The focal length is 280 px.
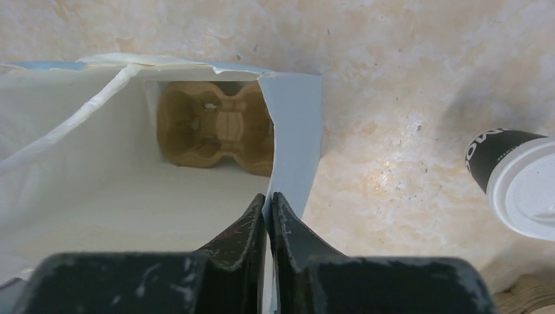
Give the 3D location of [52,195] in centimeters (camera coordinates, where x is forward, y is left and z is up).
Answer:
(25.0, 20.1, -3.3)

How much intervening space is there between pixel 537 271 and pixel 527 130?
191mm

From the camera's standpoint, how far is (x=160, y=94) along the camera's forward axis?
371 mm

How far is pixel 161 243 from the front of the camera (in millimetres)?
230

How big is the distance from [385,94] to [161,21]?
0.997ft

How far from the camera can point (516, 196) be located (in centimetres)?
23.2

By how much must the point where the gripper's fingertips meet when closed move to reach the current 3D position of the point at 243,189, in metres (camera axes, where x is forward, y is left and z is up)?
(0.178, 0.035, -0.015)

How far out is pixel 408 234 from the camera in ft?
1.268

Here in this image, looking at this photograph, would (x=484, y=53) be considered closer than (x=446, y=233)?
Yes

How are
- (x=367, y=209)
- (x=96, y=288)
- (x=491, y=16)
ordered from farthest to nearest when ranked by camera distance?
(x=367, y=209) → (x=491, y=16) → (x=96, y=288)

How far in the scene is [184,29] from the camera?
36.9 cm

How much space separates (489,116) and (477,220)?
13.3cm

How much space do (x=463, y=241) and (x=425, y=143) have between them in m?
0.146

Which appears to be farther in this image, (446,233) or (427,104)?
(446,233)

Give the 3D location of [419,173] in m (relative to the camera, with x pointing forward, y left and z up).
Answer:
(0.358, -0.180, -0.019)

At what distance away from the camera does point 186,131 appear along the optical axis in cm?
39.1

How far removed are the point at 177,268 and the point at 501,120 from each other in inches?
15.53

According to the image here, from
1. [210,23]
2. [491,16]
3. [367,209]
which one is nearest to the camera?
[491,16]

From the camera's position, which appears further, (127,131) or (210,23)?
(210,23)

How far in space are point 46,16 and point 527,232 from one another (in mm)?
640

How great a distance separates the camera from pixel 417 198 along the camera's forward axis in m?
0.369

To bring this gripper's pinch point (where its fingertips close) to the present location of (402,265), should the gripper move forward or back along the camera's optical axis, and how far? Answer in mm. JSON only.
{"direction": "back", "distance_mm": 116}

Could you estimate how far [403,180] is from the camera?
36.5 cm

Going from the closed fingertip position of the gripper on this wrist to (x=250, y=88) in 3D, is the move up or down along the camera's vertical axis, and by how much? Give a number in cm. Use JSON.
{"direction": "up", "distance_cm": 10.1}

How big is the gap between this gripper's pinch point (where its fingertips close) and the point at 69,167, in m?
0.223

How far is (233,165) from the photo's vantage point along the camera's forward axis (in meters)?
0.379

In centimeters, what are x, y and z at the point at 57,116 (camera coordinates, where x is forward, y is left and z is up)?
(24.0, 18.9, 3.7)
